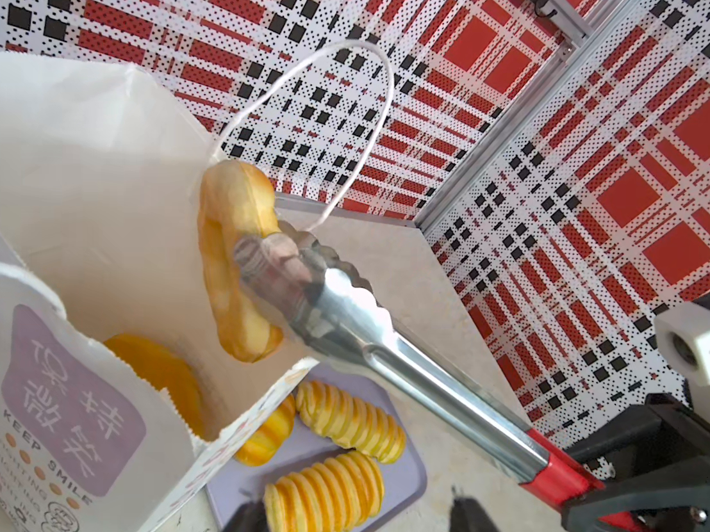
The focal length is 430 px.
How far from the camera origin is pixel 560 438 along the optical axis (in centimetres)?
79.0

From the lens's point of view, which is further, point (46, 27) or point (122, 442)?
point (46, 27)

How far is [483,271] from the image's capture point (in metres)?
0.92

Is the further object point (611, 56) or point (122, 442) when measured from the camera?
point (611, 56)

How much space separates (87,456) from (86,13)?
0.47 metres

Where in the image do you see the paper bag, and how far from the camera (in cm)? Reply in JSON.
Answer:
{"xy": [68, 166], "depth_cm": 29.8}

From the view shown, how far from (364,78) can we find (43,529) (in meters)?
0.64

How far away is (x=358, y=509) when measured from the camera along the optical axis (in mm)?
435

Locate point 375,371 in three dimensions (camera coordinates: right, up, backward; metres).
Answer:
(0.010, -0.045, -0.193)

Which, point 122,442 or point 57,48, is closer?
point 122,442

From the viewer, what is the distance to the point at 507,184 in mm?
887

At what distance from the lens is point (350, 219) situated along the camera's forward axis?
84.1 cm

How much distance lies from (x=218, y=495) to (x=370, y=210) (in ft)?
2.10

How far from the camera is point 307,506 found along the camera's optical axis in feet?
1.32

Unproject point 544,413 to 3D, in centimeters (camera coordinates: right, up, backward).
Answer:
(36.3, -26.4, -81.2)

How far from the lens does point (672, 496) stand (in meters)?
0.21

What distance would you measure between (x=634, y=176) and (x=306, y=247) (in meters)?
0.73

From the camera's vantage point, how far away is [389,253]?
2.775 feet

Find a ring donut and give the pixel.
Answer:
(235,258)
